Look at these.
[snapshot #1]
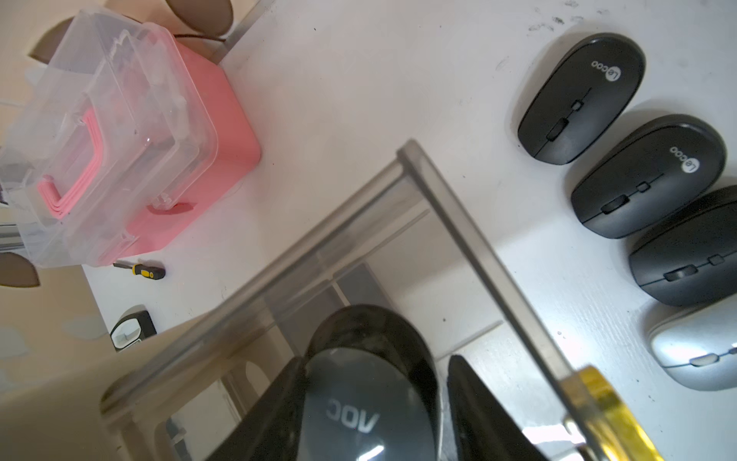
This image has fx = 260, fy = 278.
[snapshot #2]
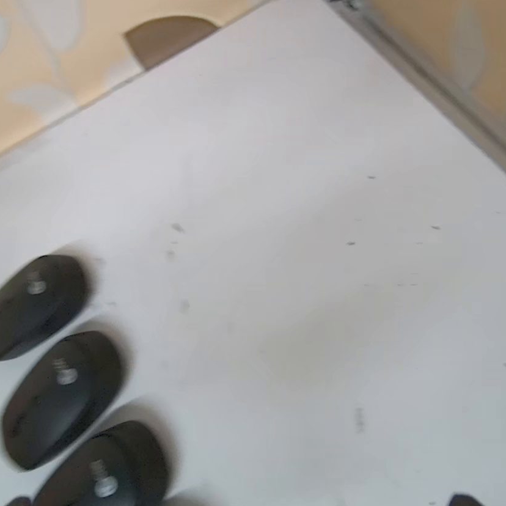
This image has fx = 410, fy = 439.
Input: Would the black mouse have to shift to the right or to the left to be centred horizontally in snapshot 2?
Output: right
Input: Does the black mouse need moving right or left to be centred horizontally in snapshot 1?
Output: left
